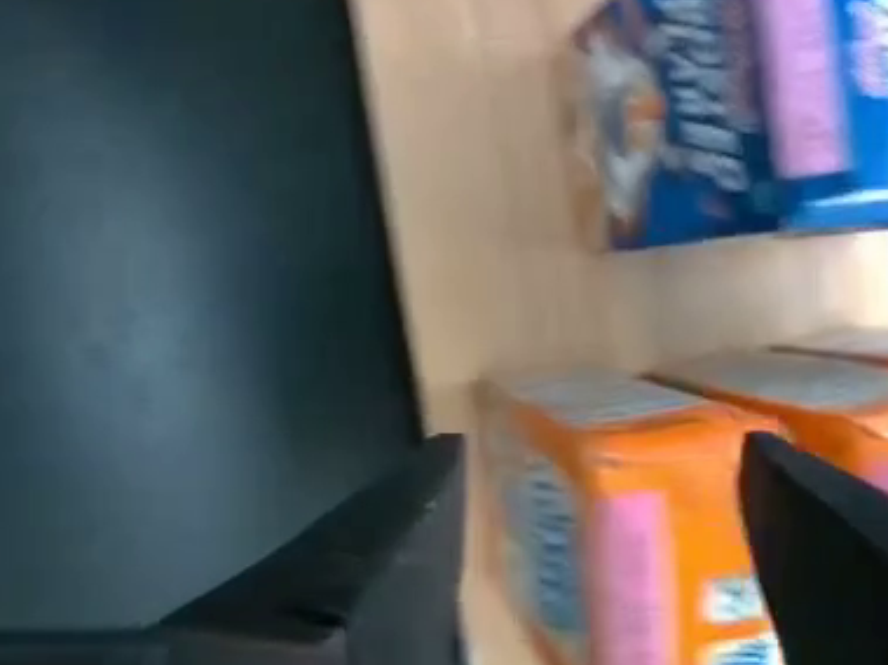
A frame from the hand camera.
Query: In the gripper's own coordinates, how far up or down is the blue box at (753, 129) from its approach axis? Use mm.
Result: Go 42 mm up.
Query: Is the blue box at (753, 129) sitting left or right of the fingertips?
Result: The blue box at (753, 129)? right.
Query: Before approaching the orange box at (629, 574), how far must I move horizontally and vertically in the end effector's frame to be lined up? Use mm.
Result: Go 5 mm right and 39 mm down.
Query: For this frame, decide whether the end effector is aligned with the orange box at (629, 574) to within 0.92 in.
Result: No
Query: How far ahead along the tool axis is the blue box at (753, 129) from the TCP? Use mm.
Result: That'd be 71 mm.
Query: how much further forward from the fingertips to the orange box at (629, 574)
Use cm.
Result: Around 2.8 cm to go.
